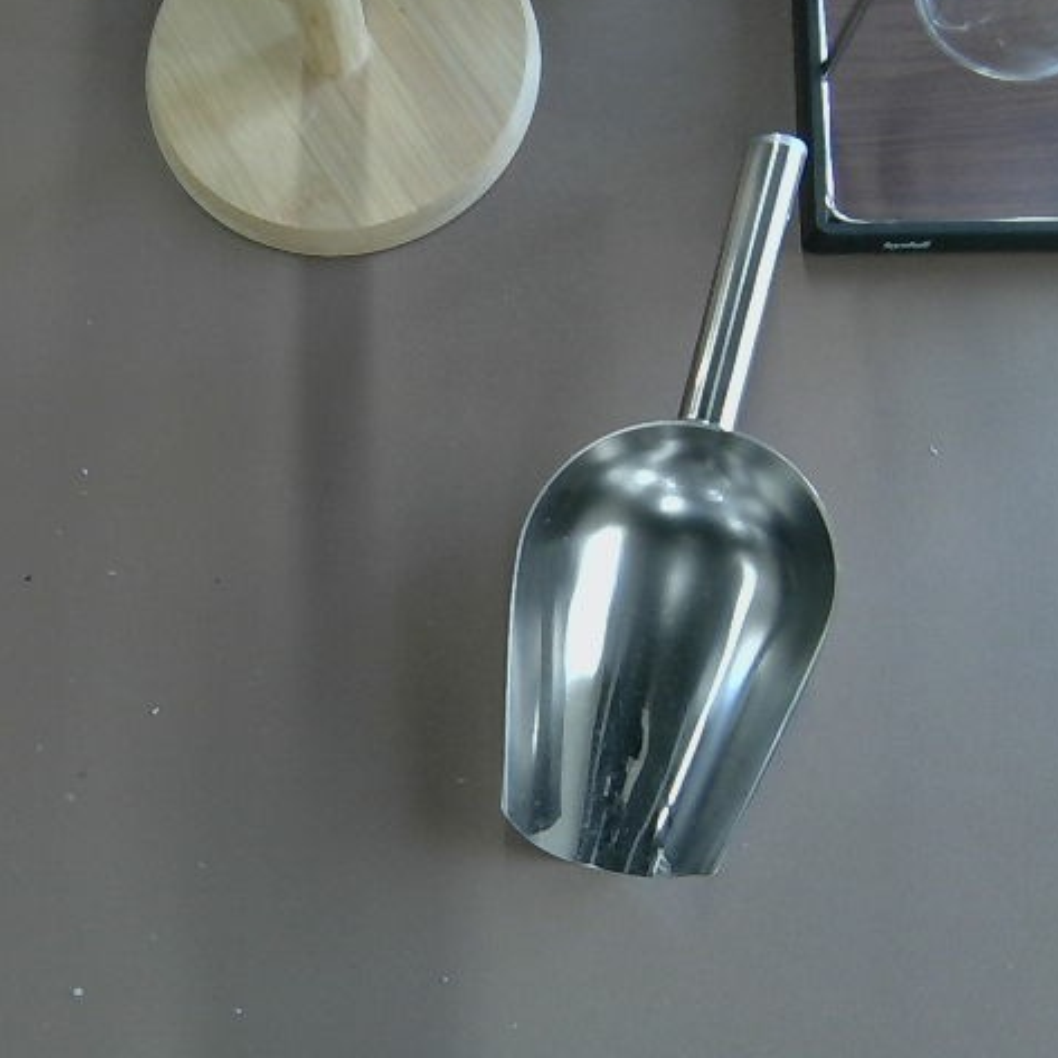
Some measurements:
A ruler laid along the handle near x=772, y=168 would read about 3.6 inches.
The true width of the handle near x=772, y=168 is 0.6 inches.
